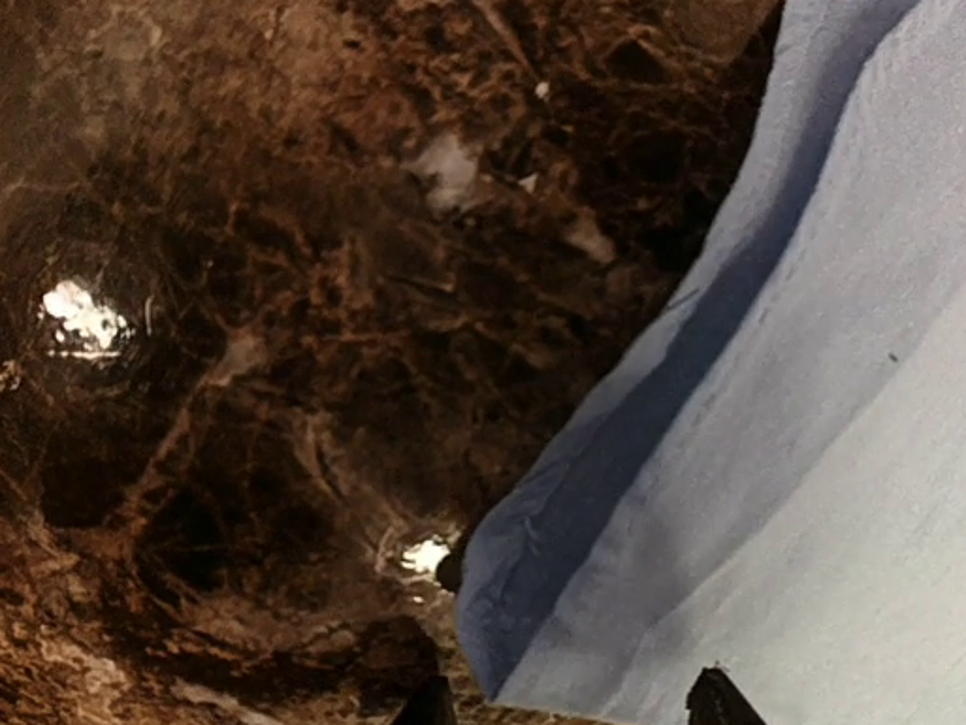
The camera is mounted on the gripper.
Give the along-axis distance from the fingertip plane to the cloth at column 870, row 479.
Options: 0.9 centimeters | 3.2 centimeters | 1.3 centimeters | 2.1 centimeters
3.2 centimeters
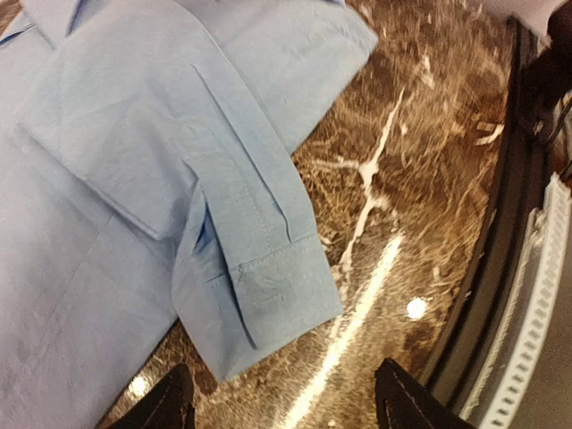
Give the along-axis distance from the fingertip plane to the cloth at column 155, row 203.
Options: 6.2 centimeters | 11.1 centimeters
11.1 centimeters
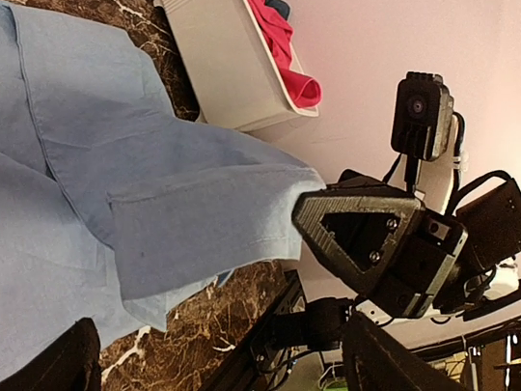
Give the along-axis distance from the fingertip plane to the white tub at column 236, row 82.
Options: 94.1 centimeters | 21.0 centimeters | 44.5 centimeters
44.5 centimeters
